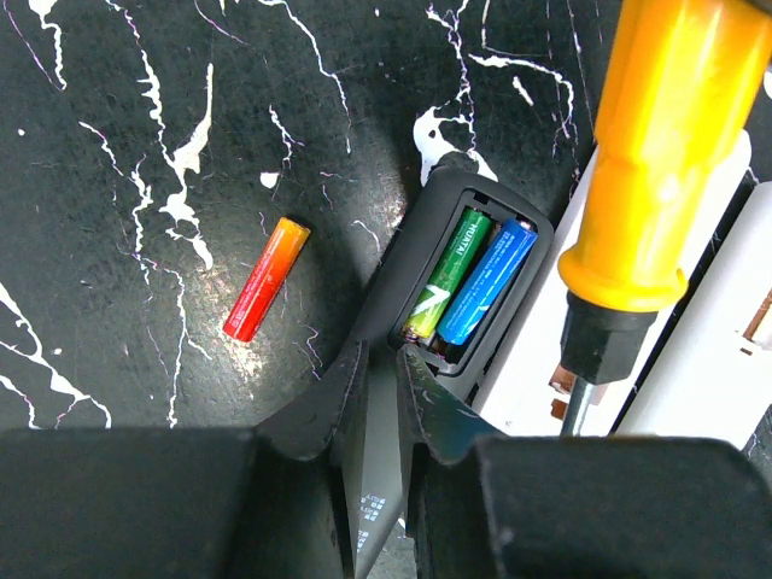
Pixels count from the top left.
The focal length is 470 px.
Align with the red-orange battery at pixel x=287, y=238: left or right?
Left

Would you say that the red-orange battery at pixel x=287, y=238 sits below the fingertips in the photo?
No

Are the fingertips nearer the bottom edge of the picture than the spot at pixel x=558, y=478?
No

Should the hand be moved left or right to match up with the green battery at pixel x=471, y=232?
Right

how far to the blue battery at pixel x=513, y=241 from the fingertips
Approx. 5.4 cm

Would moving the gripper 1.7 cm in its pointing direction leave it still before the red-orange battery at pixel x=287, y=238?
Yes

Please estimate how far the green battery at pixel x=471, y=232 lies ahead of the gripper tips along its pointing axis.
Approx. 2.7 cm

